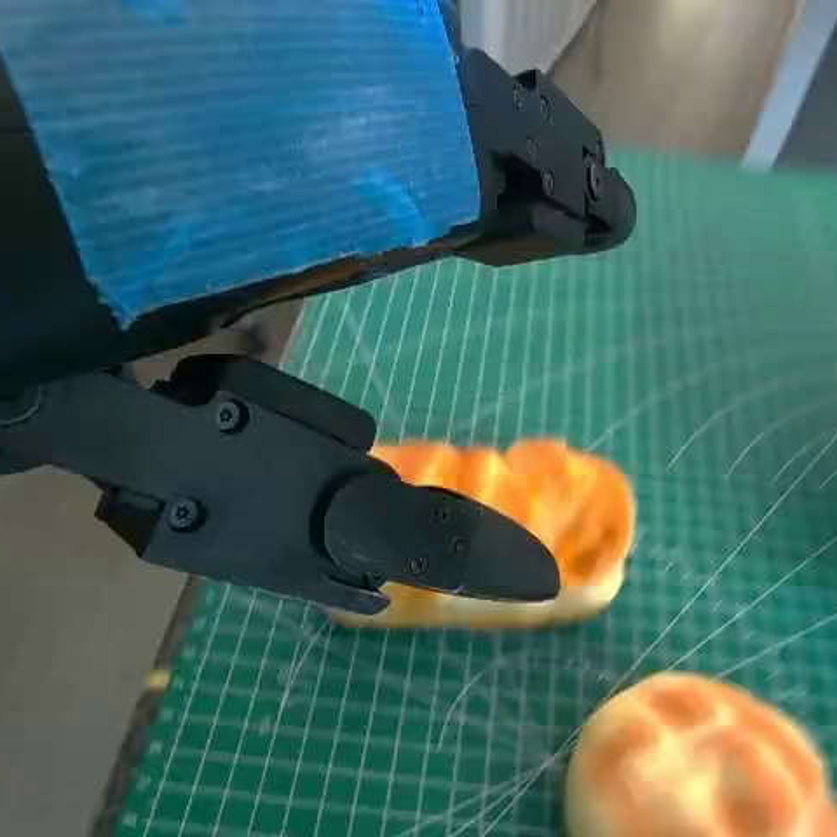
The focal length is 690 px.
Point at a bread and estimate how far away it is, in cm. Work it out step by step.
Pixel: (682, 757)
Endpoints: (574, 755), (818, 755)
Apparent size = 818 - 574 = 244 px
True size ≈ 6.5 cm
Depth = focal length · true size / apparent size = 690 · 6.5 / 244 = 18.4 cm
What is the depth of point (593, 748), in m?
0.183
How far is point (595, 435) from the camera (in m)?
0.296
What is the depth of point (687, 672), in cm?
23.7
